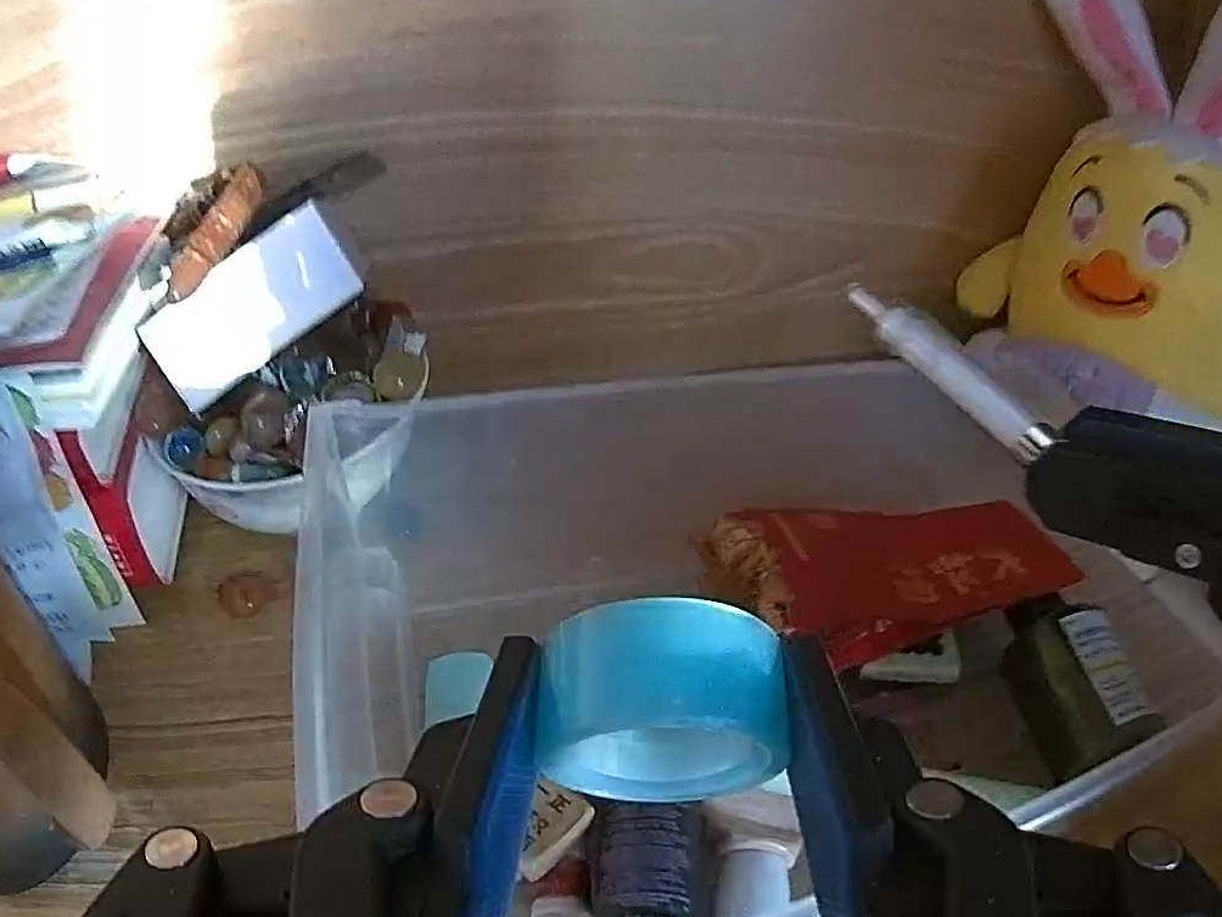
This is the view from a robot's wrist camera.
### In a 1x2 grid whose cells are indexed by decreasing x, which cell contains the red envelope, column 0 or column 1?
column 0

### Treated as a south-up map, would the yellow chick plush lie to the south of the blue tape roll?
yes

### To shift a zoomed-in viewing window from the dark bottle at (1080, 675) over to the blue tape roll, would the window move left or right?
left

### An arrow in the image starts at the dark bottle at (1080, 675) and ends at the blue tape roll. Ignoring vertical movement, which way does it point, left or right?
left

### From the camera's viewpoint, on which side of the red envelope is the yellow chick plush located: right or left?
right

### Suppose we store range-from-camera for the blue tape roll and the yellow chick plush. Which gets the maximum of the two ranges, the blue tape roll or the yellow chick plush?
the yellow chick plush

